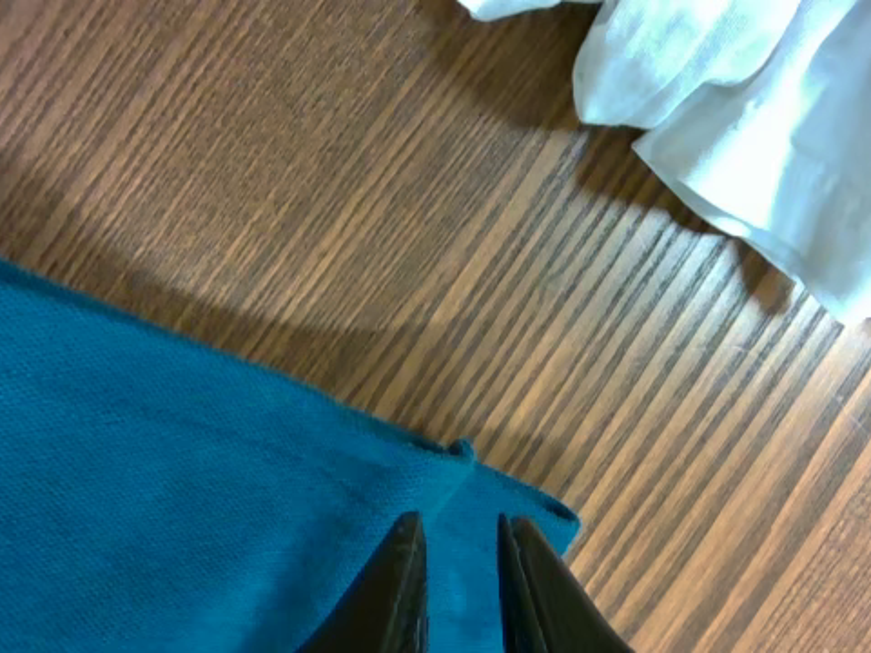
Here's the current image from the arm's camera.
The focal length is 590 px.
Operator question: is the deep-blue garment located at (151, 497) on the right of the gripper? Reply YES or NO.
NO
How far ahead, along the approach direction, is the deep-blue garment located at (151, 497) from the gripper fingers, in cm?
3.9 cm
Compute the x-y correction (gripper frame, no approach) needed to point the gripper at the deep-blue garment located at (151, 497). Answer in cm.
7.8 cm to the left, 2.6 cm down
